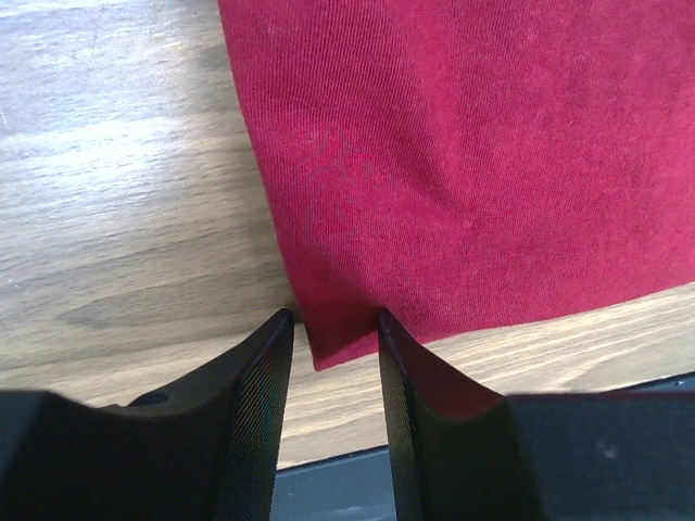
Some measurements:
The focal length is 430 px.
1. Depth to the crimson t-shirt at pixel <467, 163>, please.
0.13 m
2. Hey, which is nearer the camera, the surface at <604, 326> or the surface at <456, 295>?
The surface at <456, 295>
3. What's the z-distance of the surface at <487, 30> from the camera?
0.11 m
